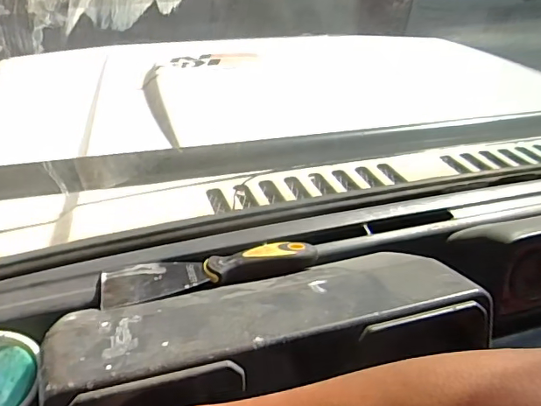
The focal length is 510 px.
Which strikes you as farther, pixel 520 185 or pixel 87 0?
pixel 520 185

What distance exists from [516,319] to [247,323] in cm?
33.9

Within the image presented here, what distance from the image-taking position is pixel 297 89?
3.663 ft

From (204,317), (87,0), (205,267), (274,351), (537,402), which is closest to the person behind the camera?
(537,402)

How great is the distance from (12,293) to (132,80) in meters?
0.825

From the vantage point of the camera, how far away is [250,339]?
350mm

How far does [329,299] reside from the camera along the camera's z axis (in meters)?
0.401

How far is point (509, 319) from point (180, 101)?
70.6 cm

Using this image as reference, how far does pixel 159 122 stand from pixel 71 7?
2.424 feet

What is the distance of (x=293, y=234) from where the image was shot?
56.1 centimetres

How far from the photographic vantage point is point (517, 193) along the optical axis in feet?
2.152

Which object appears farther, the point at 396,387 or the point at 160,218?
the point at 160,218

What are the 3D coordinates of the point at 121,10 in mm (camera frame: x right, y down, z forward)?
(-67, -86, 227)

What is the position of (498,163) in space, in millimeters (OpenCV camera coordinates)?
(368, -64, 820)

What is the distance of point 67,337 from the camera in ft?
1.206

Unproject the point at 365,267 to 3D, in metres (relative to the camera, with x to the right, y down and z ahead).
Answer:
(0.089, 0.060, 0.474)

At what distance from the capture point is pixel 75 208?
2.308ft

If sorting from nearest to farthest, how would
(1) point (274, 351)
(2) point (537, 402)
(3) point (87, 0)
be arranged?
(2) point (537, 402), (3) point (87, 0), (1) point (274, 351)

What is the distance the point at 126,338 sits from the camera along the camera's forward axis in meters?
0.361

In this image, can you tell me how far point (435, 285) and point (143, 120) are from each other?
0.711m

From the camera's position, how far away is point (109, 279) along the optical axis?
0.476 meters

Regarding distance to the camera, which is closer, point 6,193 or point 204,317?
point 204,317

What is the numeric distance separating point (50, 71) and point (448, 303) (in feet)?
3.947
